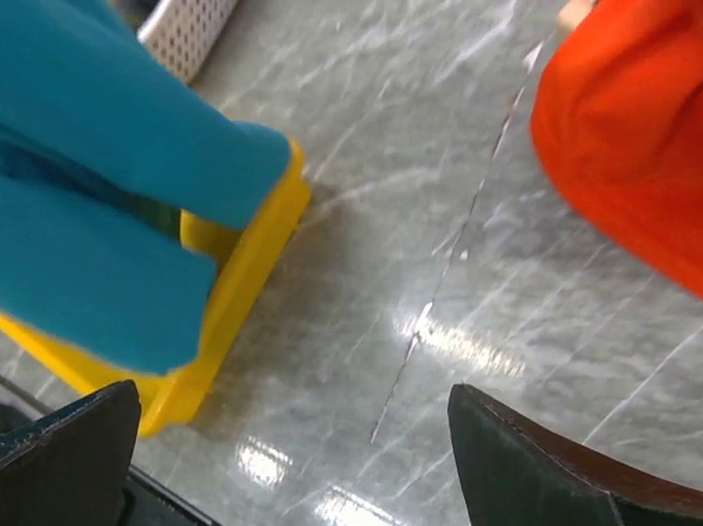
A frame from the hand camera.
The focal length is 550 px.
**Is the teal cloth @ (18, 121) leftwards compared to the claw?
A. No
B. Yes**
B.

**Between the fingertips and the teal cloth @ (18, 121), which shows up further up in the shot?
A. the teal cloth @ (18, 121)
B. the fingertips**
A.

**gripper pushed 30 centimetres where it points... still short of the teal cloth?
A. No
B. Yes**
A.

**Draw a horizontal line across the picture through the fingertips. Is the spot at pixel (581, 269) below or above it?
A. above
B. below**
A.

